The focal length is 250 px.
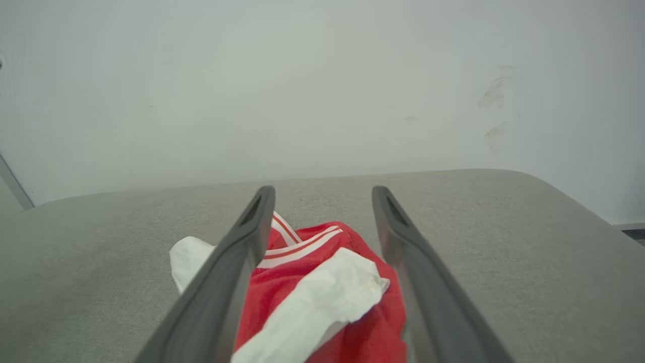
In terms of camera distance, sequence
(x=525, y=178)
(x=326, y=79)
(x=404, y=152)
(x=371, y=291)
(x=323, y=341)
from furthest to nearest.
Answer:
(x=404, y=152) → (x=326, y=79) → (x=525, y=178) → (x=371, y=291) → (x=323, y=341)

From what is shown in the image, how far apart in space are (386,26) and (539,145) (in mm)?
474

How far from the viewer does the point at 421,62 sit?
53.9 cm

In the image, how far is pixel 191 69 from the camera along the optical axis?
581mm

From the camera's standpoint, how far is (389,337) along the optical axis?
0.17 m

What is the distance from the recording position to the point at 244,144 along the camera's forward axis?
651mm

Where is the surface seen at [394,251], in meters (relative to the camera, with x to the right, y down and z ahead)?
(0.024, 0.024, 0.081)

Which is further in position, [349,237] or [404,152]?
[404,152]

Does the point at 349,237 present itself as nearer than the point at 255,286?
No

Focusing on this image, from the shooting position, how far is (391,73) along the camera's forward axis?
55.3cm

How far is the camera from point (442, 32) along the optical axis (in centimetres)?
51.3

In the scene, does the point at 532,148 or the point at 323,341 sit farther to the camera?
the point at 532,148

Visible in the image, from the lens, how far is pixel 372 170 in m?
0.65

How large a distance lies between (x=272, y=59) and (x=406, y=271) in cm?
59.0

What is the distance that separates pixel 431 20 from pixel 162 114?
67.9 centimetres

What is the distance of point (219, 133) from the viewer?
643 mm

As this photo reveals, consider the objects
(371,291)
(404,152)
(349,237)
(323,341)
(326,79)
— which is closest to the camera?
(323,341)

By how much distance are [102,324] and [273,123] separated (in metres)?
0.49

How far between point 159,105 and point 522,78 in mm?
873

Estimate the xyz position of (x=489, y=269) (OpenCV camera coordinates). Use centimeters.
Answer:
(17.4, 9.4, 25.0)

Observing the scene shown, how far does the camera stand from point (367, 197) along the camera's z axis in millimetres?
396

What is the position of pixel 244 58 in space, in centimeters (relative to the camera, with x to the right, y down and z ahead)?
(-17.9, -27.8, 56.3)

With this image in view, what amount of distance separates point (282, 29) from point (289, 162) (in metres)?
0.31
